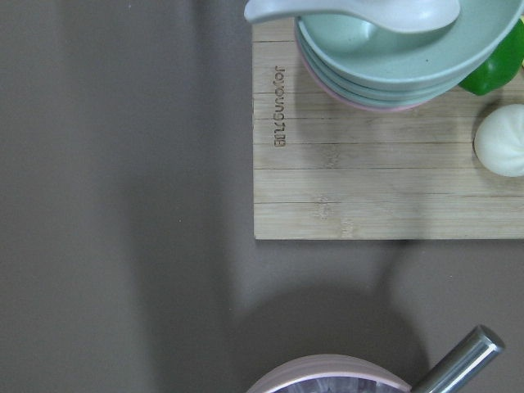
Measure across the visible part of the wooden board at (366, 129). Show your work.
True span: about 19.6 cm
Endpoints: (253, 129), (475, 129)
Span in the image = 475 - 253 = 222 px
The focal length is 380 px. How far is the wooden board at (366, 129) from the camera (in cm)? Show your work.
Distance = focal length * true span / span in the image = 380 * 19.6 / 222 = 33.5 cm
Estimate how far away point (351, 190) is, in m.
0.340
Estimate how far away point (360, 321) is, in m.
0.357
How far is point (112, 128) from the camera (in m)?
0.357
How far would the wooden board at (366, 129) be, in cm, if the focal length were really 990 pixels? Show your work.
Distance = focal length * true span / span in the image = 990 * 19.6 / 222 = 87.4 cm
